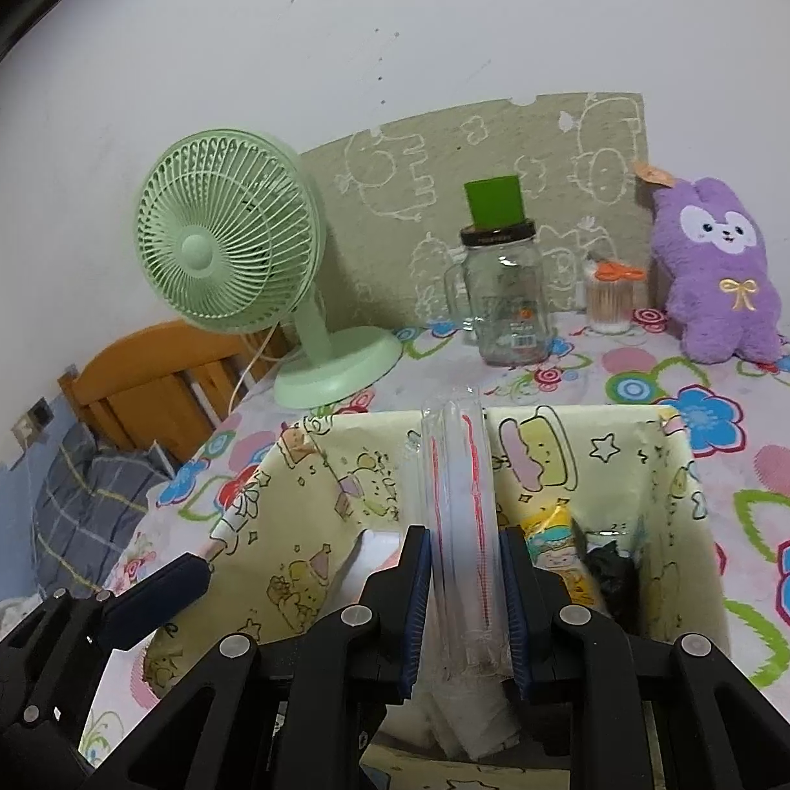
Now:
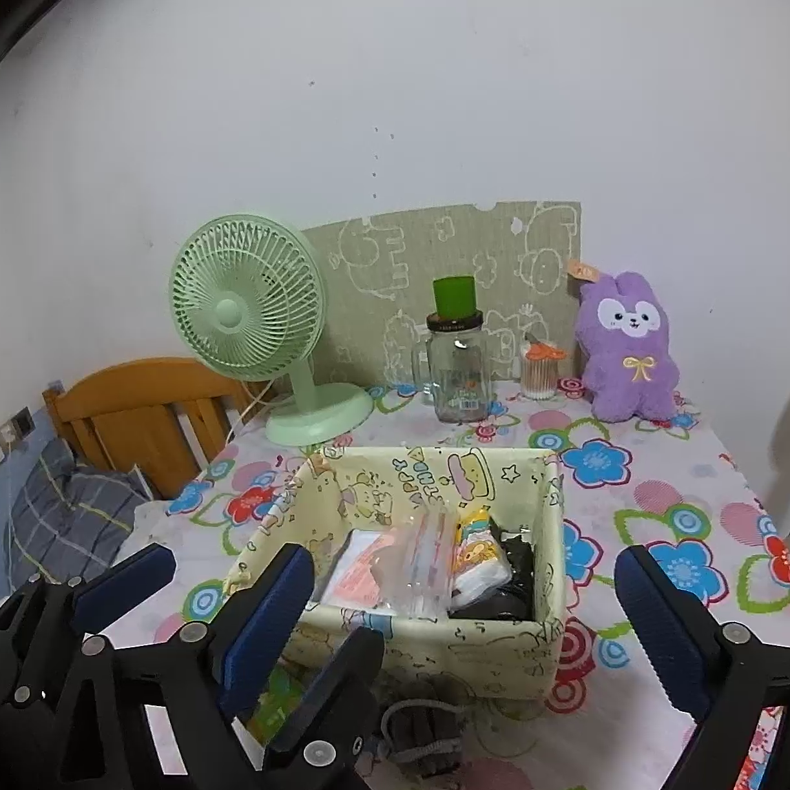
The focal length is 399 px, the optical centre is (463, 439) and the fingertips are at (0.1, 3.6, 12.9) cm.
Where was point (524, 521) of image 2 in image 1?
[620, 518]
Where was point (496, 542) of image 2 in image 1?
[584, 568]
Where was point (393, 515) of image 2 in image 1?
[414, 516]
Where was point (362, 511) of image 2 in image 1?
[373, 507]
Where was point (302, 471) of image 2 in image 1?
[269, 460]
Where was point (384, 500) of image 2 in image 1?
[401, 493]
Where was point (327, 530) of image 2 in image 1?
[320, 541]
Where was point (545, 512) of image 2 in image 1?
[681, 531]
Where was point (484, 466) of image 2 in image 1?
[561, 437]
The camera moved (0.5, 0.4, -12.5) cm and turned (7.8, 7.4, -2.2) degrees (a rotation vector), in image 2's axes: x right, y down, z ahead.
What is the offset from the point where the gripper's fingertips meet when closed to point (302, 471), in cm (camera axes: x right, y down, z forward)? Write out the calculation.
Same point in image 1: (269, 460)
Lens distortion: significant, but it mostly cancels in the depth
With the camera's turn undone = (269, 460) rotated by (-7.8, -7.4, 2.2) degrees = (195, 510)
Parallax in x = 195 − 302 = -107 px
Pixels from centre = 195 − 463 = -268 px
Depth = (focal length × move right − pixels from centre × move ahead) / parallax = (399 × 0.5 − (-268) × (-12.5)) / (-107) = (199.5 − 3350) / (-107) = -3150.5 / (-107) = 29.4 cm
Right of the camera ≈ -12.6 cm
Down from the camera ≈ 2.5 cm
Offset = (right, down, depth) − fingertips = (-12.6, 2.5, 29.4) − (0.1, 3.6, 12.9) = (-12.7, -1.1, 16.5) cm
Between the fingers? no
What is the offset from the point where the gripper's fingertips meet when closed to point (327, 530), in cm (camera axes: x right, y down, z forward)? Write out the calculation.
Same point in image 1: (320, 541)
Lens distortion: small
With the camera's turn undone = (320, 541) rotated by (-7.8, -7.4, 2.2) degrees = (245, 602)
Parallax in x = 245 − 327 = -82 px
Pixels from centre = 245 − 463 = -218 px
Depth = (focal length × move right − pixels from centre × move ahead) / parallax = (399 × 0.5 − (-218) × (-12.5)) / (-82) = (199.5 − 2725) / (-82) = -2525.5 / (-82) = 30.8 cm
Right of the camera ≈ -11.2 cm
Down from the camera ≈ 7.5 cm
Offset = (right, down, depth) − fingertips = (-11.2, 7.5, 30.8) − (0.1, 3.6, 12.9) = (-11.3, 3.9, 17.9) cm
Between the fingers? no
